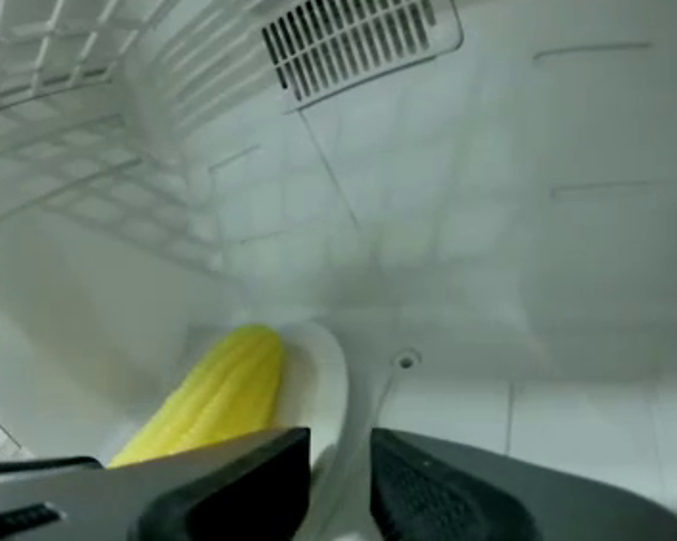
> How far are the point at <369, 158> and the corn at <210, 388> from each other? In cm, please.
14.2
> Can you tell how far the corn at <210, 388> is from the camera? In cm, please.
12.4
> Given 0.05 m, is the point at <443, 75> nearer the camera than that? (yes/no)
no
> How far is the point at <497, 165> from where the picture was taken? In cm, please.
12.3
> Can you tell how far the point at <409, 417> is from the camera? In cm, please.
12.8
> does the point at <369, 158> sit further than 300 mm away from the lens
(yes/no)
no
